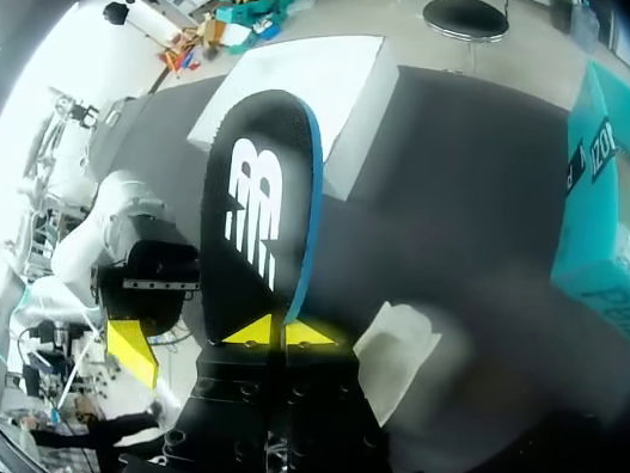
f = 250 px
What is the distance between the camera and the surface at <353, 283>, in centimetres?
35.8 centimetres or so.
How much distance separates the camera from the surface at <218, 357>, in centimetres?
Approximately 7.3 centimetres.
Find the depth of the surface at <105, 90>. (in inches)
It's about 97.5 inches away.
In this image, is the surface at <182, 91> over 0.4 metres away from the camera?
Yes
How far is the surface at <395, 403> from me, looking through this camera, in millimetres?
Depth: 212 millimetres.
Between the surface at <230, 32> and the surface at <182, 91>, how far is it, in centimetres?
Roughly 216.2 centimetres.
